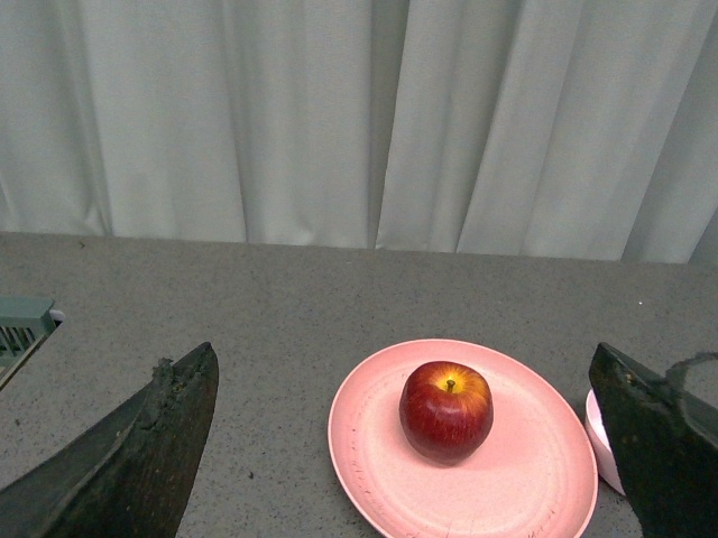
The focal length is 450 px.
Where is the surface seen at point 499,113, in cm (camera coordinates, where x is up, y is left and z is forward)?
(21.0, -18.4, 57.8)

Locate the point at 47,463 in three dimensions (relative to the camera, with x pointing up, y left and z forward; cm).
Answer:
(-2.7, 4.5, 6.5)

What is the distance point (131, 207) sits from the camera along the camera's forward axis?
0.678m

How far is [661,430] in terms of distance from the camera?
78mm

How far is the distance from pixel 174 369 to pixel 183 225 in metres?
0.656

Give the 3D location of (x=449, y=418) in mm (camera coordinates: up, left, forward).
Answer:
(-111, -71, 348)

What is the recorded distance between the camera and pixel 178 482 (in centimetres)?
8.2

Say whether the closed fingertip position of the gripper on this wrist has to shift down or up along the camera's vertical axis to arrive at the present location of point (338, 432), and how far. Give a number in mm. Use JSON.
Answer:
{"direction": "down", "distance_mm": 119}

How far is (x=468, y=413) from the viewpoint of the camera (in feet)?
1.145

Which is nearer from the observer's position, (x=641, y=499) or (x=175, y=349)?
(x=641, y=499)

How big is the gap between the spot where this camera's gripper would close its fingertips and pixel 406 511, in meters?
0.303

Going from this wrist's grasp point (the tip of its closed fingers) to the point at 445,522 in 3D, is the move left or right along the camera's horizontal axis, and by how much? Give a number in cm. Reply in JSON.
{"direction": "right", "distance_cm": 5.8}

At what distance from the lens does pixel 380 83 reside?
581 mm

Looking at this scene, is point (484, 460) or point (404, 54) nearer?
point (484, 460)

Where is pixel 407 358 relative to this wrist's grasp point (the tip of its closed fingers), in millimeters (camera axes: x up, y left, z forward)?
(-68, -42, 370)

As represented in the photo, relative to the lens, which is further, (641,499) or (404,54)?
(404,54)

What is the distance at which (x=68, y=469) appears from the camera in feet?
0.207

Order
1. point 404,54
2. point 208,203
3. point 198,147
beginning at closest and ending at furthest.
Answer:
point 404,54, point 198,147, point 208,203

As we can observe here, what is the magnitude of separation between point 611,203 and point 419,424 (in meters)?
0.514

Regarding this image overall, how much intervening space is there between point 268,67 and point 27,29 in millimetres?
296

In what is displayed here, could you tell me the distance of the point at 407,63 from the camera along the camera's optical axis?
53.6 centimetres

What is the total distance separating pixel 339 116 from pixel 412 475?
439mm

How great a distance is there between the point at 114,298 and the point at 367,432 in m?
0.377

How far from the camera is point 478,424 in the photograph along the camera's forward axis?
1.153 feet

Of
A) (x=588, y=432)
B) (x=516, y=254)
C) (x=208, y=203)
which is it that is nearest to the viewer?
(x=588, y=432)

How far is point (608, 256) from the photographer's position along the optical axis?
725 mm

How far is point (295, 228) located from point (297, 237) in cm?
1.6
